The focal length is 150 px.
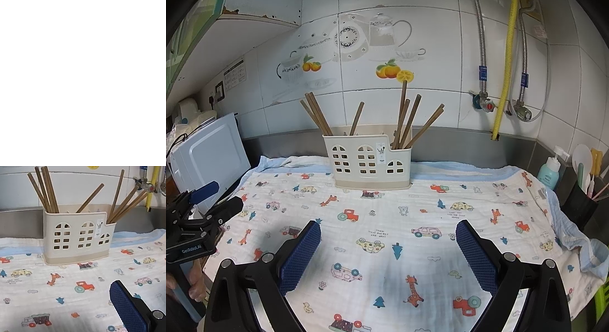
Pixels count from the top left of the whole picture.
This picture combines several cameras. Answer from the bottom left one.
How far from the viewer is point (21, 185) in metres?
0.397

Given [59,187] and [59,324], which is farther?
[59,187]

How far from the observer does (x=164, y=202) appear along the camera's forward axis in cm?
66.9

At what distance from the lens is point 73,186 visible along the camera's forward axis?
0.465 m

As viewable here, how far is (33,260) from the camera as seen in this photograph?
40.2cm

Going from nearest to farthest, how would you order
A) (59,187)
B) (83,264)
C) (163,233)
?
(83,264), (59,187), (163,233)

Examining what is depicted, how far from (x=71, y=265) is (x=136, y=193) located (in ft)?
1.325

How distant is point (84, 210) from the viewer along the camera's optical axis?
1.367 feet

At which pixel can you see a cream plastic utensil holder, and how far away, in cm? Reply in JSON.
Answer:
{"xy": [77, 237], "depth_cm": 38.0}

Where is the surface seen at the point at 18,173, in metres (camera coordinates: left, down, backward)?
(0.178, -0.217, -0.377)

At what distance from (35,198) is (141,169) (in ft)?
1.371

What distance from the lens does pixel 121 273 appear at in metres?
0.404

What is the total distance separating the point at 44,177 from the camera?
10.48 inches

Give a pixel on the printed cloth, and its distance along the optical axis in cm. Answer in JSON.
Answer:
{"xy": [41, 301], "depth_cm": 29.2}

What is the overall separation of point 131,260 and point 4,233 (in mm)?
399

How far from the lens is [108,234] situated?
1.395 feet

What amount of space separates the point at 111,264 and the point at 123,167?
1.138 feet

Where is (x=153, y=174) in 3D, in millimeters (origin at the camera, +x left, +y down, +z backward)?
(-312, -295, -544)

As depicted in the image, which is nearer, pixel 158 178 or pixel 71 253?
pixel 71 253
